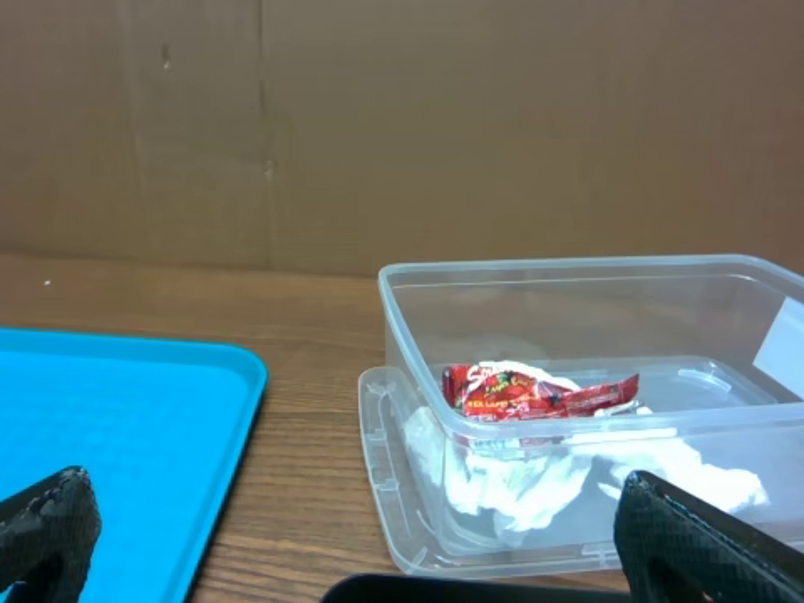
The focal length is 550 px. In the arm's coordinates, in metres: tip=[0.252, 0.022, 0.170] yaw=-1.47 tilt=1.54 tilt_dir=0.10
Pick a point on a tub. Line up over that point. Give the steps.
Tub: at (577, 270)
Where the gripper would land: below the picture
Offset right in the picture ~ 0.172 m
Offset up in the picture ~ 0.313 m
Picture right, in the arm's axes = (cos(yaw), sin(yaw)) = (cos(-1.47), sin(-1.47)) = (0.101, -0.995)
Picture up, in the arm's axes = (-sin(yaw), cos(yaw)) = (0.995, 0.101)
Move = offset right * picture right + offset up * picture up = 0.172 * (0.101, -0.995) + 0.313 * (0.995, 0.101) = (0.329, -0.140) m
New position = tip + move = (0.252, 0.022) + (0.329, -0.140) = (0.581, -0.118) m
Distance to move = sqrt(0.329**2 + (-0.140)**2) = 0.358 m
Lined up before the move (within 0.02 m)? 0.358 >= 0.02, so no
